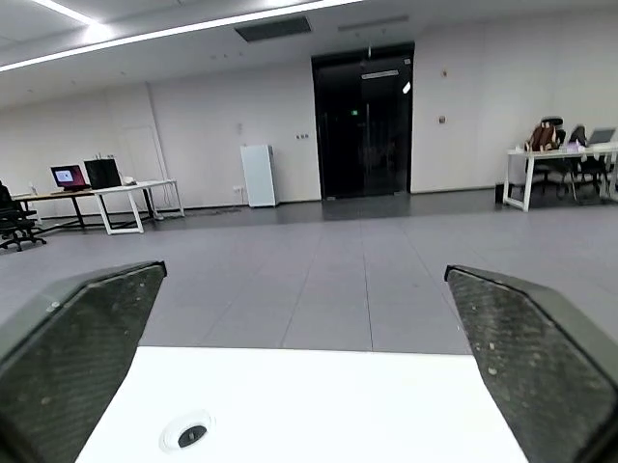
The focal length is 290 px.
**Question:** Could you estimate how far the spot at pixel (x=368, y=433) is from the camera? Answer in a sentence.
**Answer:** The range from the camera to the spot at pixel (x=368, y=433) is 29.9 centimetres.

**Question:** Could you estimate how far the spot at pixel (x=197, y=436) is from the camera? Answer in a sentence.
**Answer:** The range from the camera to the spot at pixel (x=197, y=436) is 31.4 centimetres.

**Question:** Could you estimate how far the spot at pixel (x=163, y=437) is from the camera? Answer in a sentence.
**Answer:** The range from the camera to the spot at pixel (x=163, y=437) is 31.7 centimetres.

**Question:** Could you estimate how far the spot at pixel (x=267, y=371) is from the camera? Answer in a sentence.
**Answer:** The range from the camera to the spot at pixel (x=267, y=371) is 39.8 centimetres.

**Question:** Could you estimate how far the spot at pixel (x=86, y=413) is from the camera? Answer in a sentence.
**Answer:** The range from the camera to the spot at pixel (x=86, y=413) is 6.3 centimetres.

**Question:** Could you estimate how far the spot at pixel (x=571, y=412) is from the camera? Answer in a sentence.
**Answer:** The range from the camera to the spot at pixel (x=571, y=412) is 5.2 centimetres.

